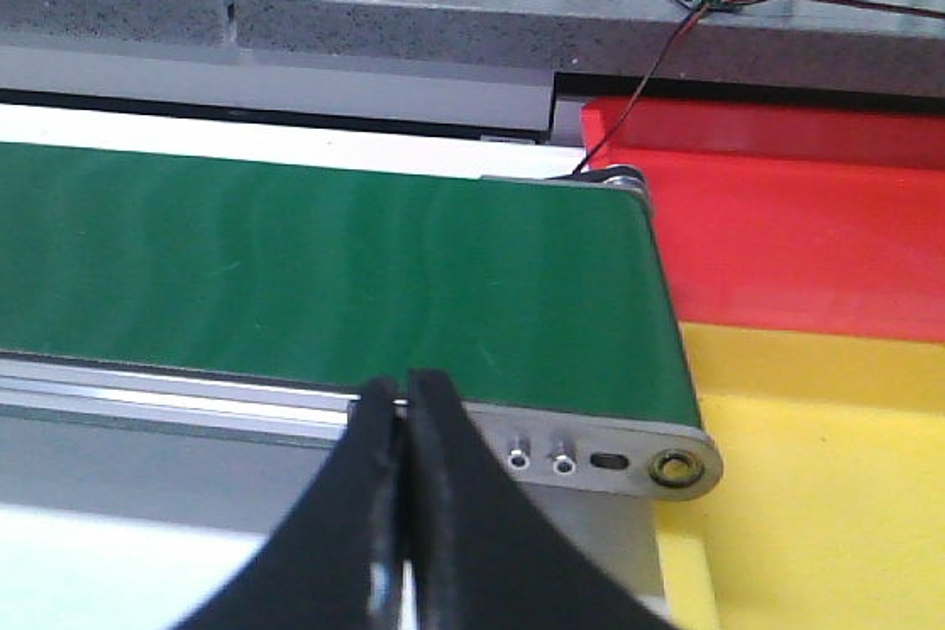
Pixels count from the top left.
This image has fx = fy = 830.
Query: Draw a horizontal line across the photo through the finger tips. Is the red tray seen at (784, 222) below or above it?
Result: above
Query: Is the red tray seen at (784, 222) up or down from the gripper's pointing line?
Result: down
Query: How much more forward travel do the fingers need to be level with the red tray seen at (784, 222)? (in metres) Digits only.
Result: 0.366
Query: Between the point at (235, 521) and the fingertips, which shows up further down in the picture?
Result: the point at (235, 521)
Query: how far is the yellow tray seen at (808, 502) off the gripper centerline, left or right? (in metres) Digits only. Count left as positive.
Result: -0.150
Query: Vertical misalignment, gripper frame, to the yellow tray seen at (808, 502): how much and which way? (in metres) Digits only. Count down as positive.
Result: +0.141
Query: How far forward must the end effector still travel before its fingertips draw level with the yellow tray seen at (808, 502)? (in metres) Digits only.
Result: 0.160
